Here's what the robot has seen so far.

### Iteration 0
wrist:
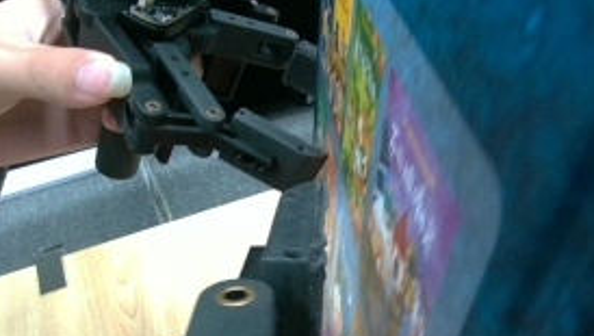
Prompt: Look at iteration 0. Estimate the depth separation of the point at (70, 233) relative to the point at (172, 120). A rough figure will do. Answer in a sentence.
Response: Relative to the camera, the point at (70, 233) is deeper than the point at (172, 120) by 1.20 m.


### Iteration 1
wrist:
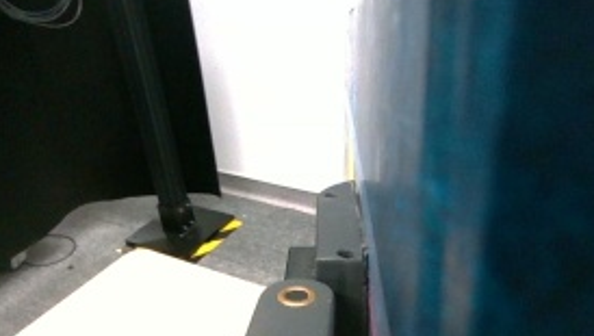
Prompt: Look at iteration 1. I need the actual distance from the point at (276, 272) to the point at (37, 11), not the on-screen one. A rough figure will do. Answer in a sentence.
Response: The point at (276, 272) and the point at (37, 11) are 1.06 m apart.


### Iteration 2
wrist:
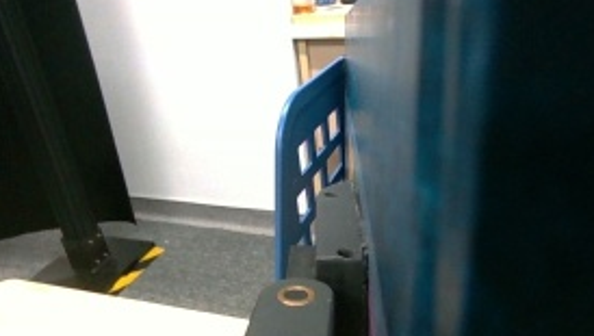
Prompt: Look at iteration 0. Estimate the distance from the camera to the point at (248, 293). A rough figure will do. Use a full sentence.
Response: The camera's distance to the point at (248, 293) comes out to 0.07 m.


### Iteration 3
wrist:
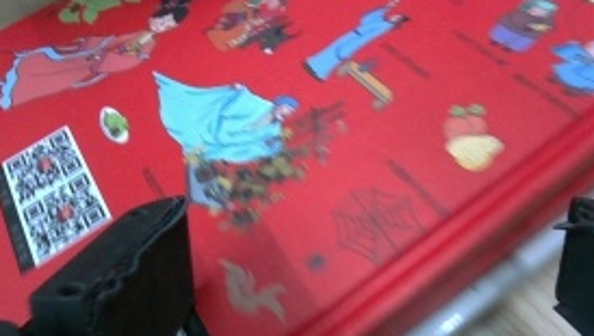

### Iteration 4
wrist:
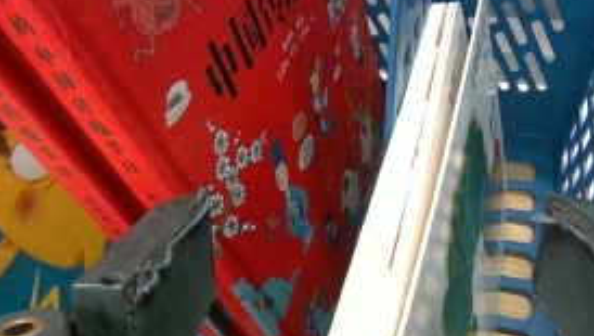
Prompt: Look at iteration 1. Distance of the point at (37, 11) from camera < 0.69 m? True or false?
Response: False.

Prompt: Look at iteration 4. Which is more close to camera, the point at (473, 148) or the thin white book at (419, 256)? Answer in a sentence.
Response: Between the point at (473, 148) and the thin white book at (419, 256), the lens is nearest to the thin white book at (419, 256).

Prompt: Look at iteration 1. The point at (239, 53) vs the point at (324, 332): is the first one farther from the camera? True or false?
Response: True.

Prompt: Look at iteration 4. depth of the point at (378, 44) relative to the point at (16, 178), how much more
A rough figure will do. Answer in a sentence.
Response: Compared with the point at (16, 178), the point at (378, 44) is farther from the lens by 0.10 m.

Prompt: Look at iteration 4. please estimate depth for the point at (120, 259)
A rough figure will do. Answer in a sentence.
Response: The distance from the camera to the point at (120, 259) is 0.07 m.

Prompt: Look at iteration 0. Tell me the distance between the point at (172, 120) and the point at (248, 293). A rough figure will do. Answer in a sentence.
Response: The Euclidean distance from the point at (172, 120) to the point at (248, 293) measures 0.13 m.

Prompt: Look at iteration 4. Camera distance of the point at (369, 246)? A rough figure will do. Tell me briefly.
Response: The point at (369, 246) is at a depth of 0.12 m.

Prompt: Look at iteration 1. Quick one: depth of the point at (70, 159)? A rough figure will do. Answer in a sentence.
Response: In camera coordinates, the point at (70, 159) has a depth of 1.68 m.

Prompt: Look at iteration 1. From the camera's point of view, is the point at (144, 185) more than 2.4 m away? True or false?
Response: False.

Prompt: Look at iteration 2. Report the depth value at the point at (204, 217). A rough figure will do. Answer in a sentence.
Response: The estimated depth of the point at (204, 217) from the camera is 1.80 m.

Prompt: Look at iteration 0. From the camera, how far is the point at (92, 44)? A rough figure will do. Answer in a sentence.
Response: The range from the camera to the point at (92, 44) is 0.20 m.

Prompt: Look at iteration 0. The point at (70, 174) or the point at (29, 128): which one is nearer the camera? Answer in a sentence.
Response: Of the point at (70, 174) and the point at (29, 128), the one in front from the camera's view is the point at (29, 128).

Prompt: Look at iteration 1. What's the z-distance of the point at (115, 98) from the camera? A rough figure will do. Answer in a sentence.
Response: Along the camera's viewing axis, the point at (115, 98) is 1.69 m out.

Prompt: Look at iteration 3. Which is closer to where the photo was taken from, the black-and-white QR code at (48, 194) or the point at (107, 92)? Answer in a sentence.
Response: Comparing the black-and-white QR code at (48, 194) and the point at (107, 92), the smaller distance from the camera belongs to the black-and-white QR code at (48, 194).

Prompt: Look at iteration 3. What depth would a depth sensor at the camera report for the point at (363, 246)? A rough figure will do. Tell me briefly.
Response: The scene depth at the point at (363, 246) is 0.11 m.

